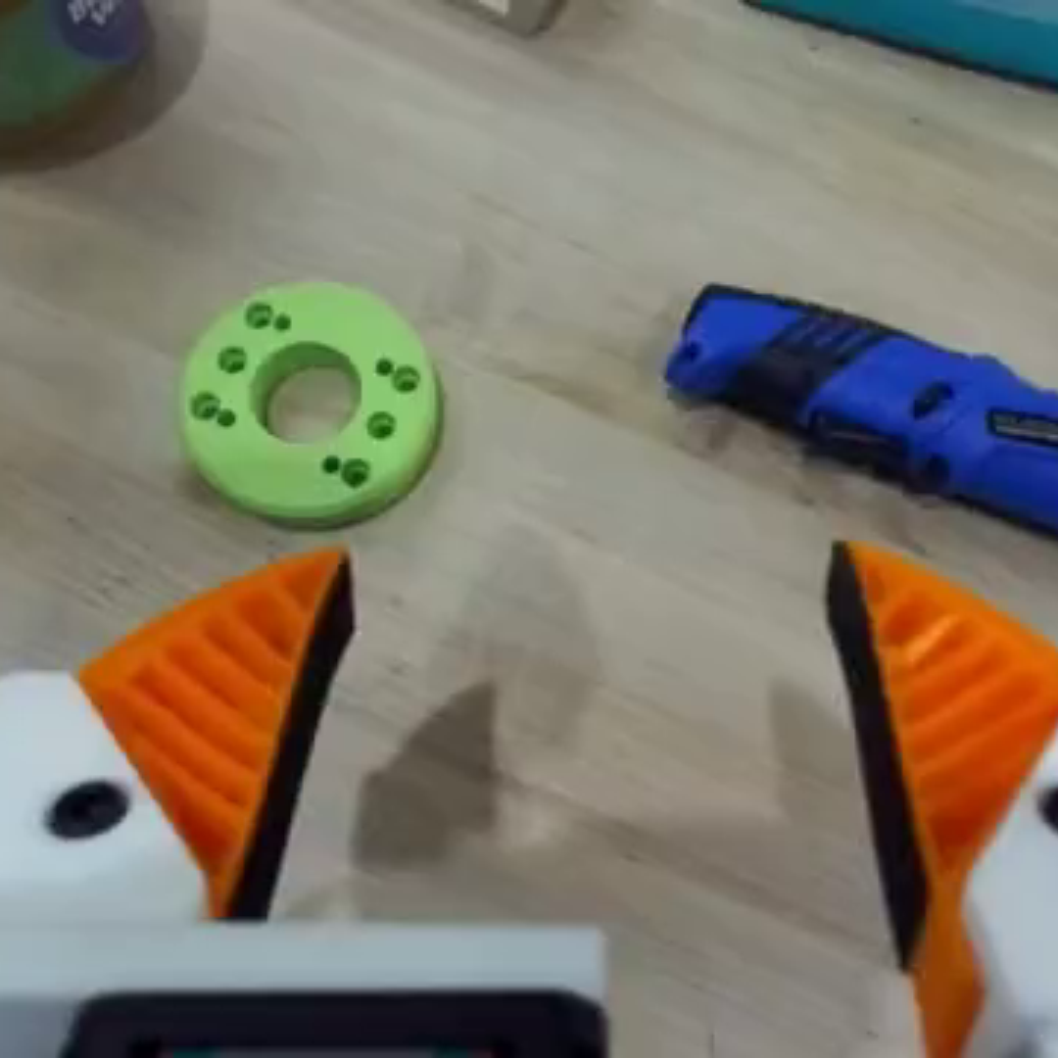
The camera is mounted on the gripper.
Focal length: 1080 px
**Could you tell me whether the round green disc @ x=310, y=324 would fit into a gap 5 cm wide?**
No.

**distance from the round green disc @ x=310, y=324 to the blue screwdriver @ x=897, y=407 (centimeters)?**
20.6

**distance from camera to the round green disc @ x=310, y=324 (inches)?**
14.9

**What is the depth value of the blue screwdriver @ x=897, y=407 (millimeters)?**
366

